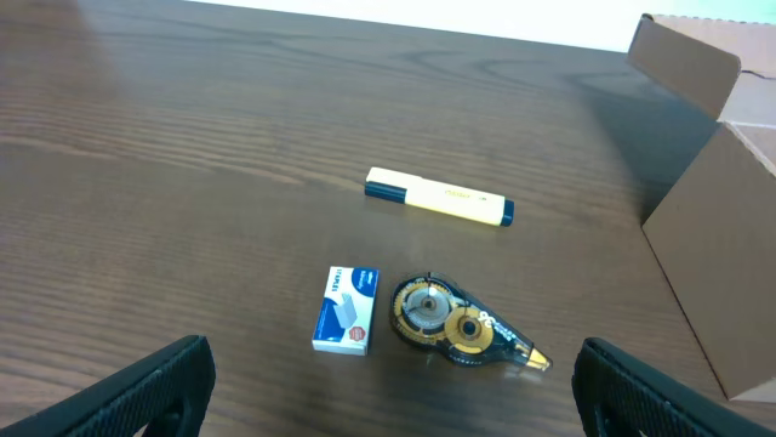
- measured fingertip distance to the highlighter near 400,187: 22.1 cm.
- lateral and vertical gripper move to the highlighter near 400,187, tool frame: Right: 0.8 cm, then down: 4.1 cm.
